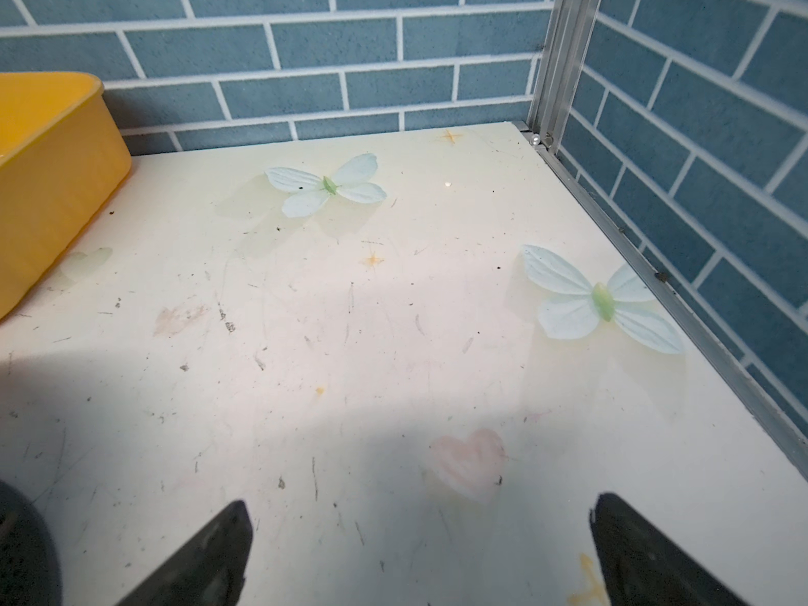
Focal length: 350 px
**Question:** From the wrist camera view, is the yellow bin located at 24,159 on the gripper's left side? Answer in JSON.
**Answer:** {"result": true}

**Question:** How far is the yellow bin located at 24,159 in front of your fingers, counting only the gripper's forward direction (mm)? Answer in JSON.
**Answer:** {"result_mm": 176}

